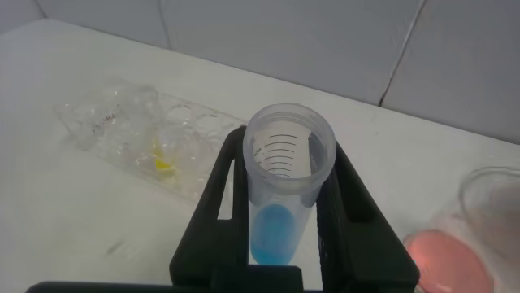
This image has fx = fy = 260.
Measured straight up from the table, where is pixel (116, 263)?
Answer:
~0.0 cm.
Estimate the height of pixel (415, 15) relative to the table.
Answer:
~13.4 cm.
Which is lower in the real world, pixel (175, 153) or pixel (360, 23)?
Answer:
Pixel (175, 153).
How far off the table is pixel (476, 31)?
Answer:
~12.7 cm.
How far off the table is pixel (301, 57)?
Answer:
~5.0 cm.
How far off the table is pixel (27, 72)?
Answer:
~0.0 cm.
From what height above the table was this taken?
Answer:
~26.1 cm.
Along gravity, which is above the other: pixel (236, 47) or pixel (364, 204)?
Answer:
Pixel (364, 204).
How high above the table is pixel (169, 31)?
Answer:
~4.4 cm.
